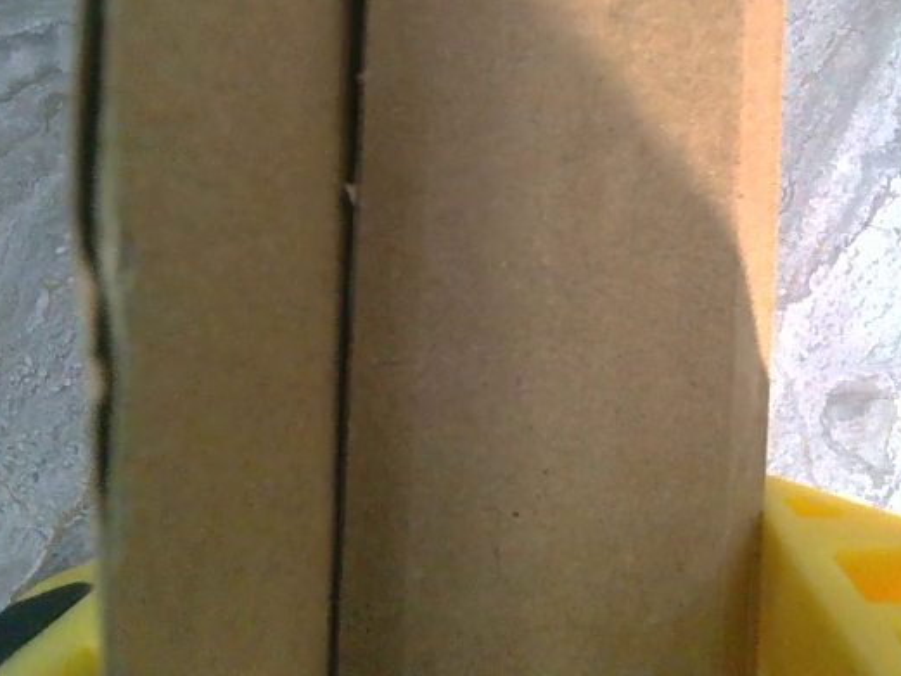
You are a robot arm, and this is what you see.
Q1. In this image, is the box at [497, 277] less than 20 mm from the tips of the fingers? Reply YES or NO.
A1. NO

